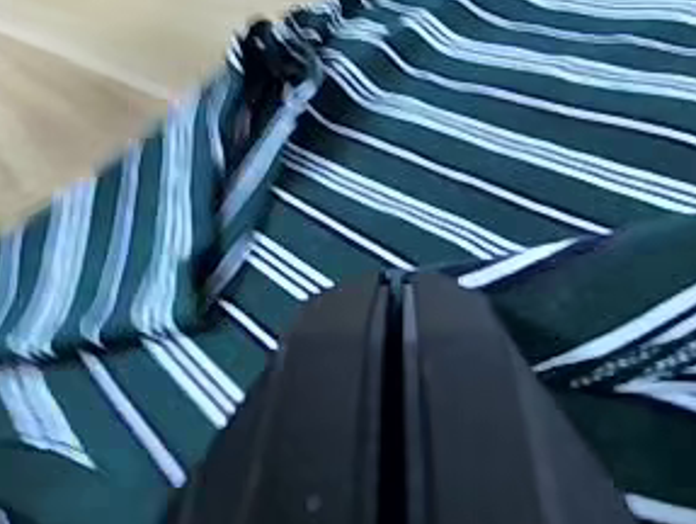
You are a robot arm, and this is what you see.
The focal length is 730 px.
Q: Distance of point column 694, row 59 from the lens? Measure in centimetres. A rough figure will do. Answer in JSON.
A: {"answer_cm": 19}
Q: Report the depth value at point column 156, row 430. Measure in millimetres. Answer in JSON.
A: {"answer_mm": 178}
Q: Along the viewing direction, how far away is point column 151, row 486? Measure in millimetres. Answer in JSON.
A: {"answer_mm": 166}
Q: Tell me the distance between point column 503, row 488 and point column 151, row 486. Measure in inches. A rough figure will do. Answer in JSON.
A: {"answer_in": 5}
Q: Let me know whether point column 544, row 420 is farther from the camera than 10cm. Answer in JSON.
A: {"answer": false}
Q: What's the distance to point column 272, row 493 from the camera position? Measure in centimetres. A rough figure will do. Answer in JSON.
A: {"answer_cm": 7}
